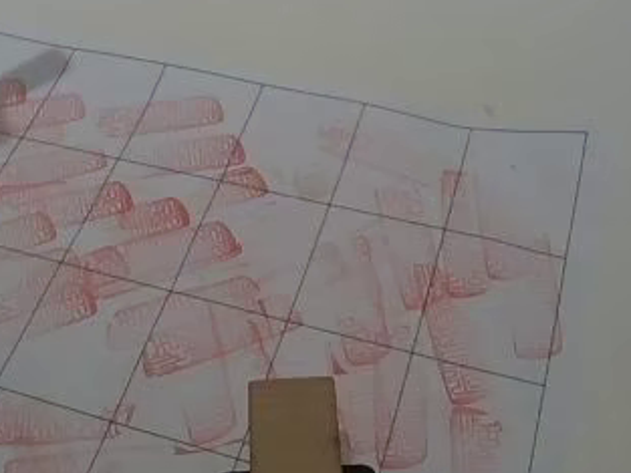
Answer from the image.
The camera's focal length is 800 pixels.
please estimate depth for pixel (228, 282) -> 21.5 centimeters
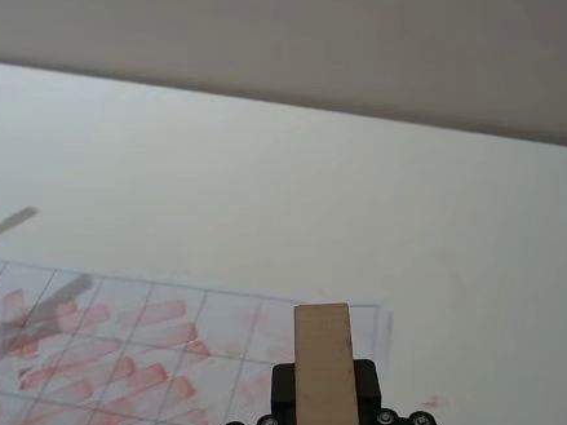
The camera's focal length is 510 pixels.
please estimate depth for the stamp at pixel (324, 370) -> 15.2 centimeters
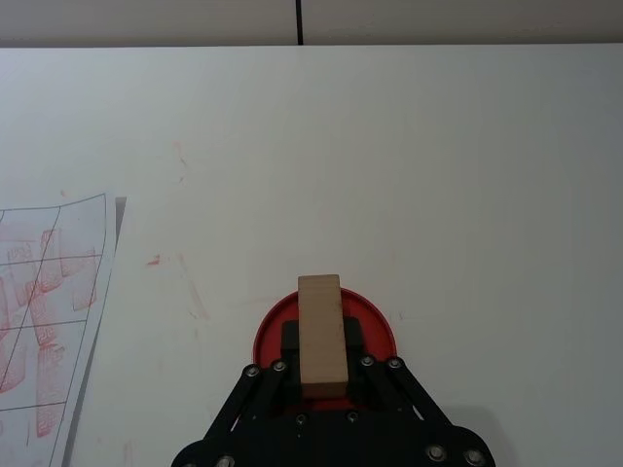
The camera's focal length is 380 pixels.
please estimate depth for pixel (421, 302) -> 20.3 centimeters
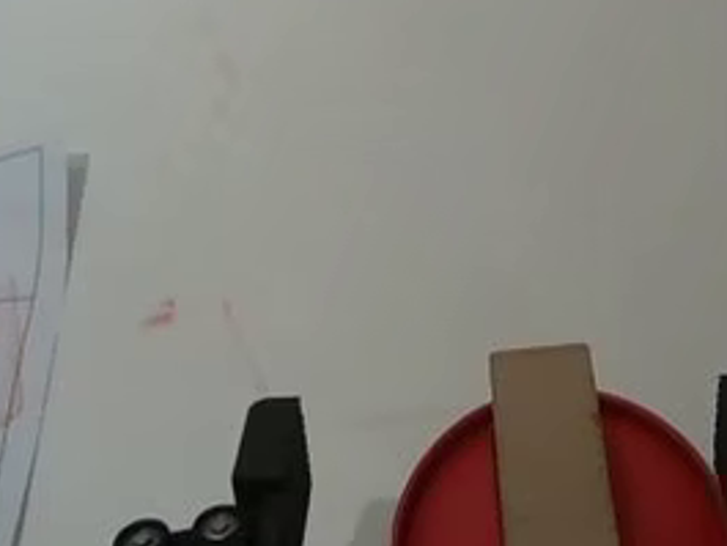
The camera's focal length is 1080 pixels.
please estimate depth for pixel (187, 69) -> 29.3 centimeters
